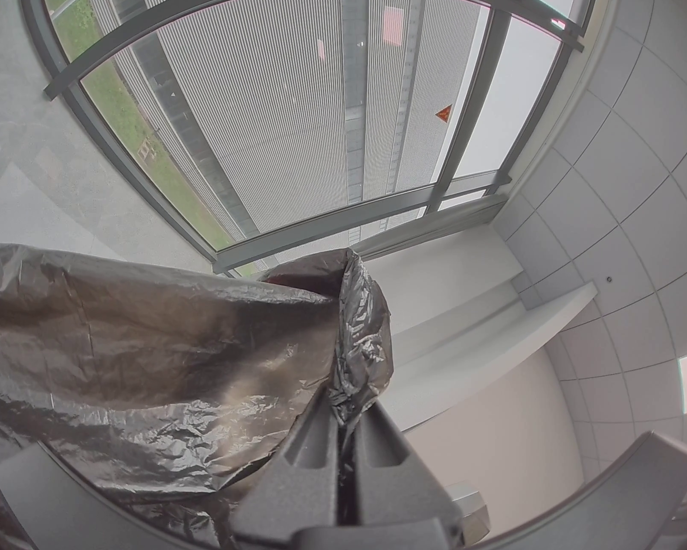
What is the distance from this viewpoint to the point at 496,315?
83.38 inches

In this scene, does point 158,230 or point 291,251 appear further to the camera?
point 291,251

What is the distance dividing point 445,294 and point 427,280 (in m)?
0.235

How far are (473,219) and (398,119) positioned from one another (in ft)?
5.041

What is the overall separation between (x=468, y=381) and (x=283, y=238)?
61.81 inches

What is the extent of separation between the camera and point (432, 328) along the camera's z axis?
6.777 feet

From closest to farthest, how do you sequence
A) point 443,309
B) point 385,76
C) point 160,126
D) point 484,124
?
point 160,126 < point 385,76 < point 484,124 < point 443,309

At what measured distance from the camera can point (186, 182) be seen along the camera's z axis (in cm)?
98.2

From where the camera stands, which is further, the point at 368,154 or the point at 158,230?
the point at 368,154

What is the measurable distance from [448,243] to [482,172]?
810 millimetres

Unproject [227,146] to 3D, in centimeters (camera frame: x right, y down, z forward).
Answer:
(-58.0, -63.6, 91.7)

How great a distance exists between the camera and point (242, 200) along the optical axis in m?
1.270

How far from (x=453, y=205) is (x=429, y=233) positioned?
1.296ft

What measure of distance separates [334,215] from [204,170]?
0.979m

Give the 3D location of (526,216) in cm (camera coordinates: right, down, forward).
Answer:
(185.3, -56.9, 179.5)

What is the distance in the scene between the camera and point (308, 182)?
53.16 inches

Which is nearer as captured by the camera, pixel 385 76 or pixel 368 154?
pixel 385 76

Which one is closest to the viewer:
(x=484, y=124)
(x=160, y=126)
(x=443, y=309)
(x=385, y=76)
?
(x=160, y=126)

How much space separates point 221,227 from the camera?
1.402 meters

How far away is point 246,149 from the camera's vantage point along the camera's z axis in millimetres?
978

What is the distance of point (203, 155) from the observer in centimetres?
89.7

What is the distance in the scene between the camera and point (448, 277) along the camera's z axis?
2.117m

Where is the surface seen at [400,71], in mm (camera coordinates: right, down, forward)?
(290, -1024, 834)
